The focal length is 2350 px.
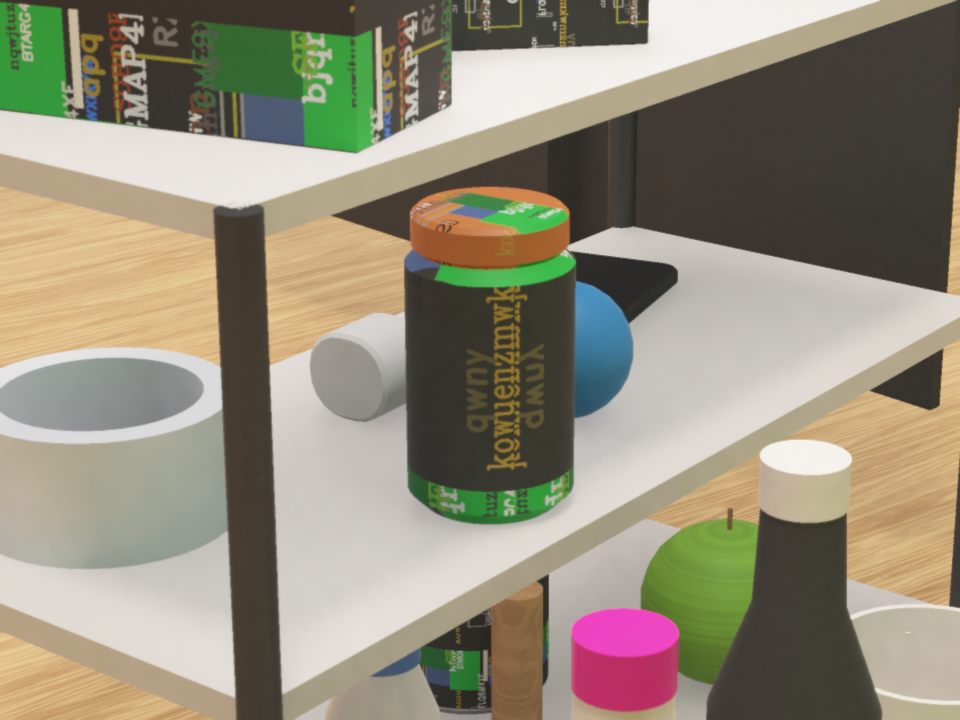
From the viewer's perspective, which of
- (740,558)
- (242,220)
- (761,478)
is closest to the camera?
(242,220)

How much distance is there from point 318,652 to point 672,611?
0.32 m

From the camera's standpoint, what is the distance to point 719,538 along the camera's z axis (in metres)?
1.07

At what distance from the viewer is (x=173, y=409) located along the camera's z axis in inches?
35.27

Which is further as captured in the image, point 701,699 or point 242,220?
point 701,699

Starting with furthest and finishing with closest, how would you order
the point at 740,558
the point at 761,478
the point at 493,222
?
the point at 740,558, the point at 493,222, the point at 761,478

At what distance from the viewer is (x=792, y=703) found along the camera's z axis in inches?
30.68

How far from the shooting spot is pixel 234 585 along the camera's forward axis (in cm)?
71.5

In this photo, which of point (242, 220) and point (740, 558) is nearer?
point (242, 220)

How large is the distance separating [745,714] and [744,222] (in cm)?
53.2

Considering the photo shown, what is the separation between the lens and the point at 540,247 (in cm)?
83.2

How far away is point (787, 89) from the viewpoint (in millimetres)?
1233

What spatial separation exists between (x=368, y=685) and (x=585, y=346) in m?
0.16

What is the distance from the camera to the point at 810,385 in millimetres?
1000

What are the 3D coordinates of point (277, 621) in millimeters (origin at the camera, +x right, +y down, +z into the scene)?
(-62, 80, 722)

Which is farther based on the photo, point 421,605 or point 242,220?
point 421,605

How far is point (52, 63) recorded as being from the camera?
0.78 meters

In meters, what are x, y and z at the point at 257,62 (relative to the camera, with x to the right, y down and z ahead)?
(-0.070, -0.094, 0.741)

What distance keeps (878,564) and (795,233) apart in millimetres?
181

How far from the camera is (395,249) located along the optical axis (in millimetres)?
1763

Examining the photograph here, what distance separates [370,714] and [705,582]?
232 mm

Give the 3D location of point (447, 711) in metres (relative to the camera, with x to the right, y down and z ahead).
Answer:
(-0.015, 0.159, 1.063)

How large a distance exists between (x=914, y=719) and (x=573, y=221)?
51.0 centimetres
